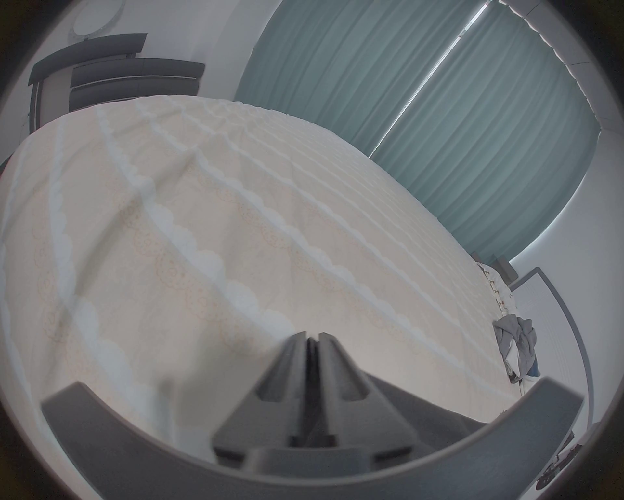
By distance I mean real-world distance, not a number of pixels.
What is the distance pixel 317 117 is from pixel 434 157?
107.0 centimetres

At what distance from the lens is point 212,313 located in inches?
3.24

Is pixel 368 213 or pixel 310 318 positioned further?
pixel 368 213

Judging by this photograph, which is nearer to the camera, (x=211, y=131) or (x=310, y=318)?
(x=310, y=318)

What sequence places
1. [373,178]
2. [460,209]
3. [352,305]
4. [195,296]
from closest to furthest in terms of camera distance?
[195,296], [352,305], [373,178], [460,209]

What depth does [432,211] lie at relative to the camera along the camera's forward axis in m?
1.260

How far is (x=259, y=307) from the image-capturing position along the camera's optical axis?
0.099 metres

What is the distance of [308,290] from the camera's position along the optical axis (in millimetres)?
125

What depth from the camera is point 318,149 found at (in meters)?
0.419

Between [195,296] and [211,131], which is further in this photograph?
[211,131]

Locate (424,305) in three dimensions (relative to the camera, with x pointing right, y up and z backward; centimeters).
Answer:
(15.5, -7.5, -19.6)

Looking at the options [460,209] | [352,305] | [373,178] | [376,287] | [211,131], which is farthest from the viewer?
[460,209]

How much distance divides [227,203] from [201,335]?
10.9 cm

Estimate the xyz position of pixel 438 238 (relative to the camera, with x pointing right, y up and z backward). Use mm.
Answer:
(466, 46, -527)

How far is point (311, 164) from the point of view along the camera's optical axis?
0.300m

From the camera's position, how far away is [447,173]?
3.459 ft

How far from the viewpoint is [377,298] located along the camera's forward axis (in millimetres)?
159

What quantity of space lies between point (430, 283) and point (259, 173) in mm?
308

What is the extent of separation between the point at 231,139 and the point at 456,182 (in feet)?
5.246

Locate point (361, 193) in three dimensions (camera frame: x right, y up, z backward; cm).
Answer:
(10.7, 12.1, -33.8)

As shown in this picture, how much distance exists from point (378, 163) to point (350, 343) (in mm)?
1530

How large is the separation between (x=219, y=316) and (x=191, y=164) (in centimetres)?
15.9

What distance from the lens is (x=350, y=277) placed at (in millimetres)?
157
